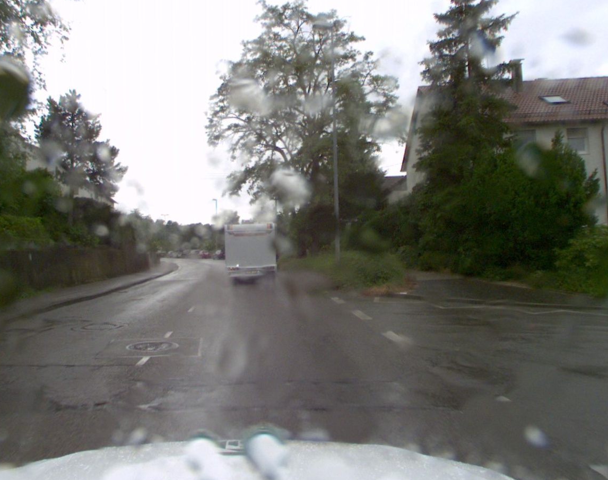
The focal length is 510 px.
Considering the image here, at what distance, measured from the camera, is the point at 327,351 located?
25.5 feet

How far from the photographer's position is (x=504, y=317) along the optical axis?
1132cm

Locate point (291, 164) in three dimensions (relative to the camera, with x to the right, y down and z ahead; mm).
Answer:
(-947, -4272, 29579)

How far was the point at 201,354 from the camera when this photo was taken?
292 inches

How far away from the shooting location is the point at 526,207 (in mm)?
17821

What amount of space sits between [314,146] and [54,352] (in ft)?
71.9

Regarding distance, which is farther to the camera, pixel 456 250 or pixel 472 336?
pixel 456 250

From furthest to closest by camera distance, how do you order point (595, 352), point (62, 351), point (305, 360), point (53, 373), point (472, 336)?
point (472, 336), point (595, 352), point (62, 351), point (305, 360), point (53, 373)

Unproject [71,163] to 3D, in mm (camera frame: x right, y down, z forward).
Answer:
(-12517, -4048, 26048)

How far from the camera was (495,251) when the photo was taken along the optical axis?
18931 mm

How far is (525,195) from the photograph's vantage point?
20411mm

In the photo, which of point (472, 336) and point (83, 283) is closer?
point (472, 336)

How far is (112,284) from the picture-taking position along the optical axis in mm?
22425

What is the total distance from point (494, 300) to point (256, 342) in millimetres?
8174

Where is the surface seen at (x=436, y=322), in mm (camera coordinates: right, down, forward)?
(2595, 1657, 10984)

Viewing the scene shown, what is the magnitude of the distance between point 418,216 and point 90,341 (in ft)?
66.8

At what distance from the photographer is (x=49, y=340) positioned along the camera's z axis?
839cm

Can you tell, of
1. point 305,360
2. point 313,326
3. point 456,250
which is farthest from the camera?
point 456,250

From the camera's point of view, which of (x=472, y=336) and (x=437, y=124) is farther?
(x=437, y=124)

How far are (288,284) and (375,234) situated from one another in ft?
40.2

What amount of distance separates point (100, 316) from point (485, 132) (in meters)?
16.5

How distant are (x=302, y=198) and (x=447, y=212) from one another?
12.0 m

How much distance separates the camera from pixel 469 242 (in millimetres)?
20052
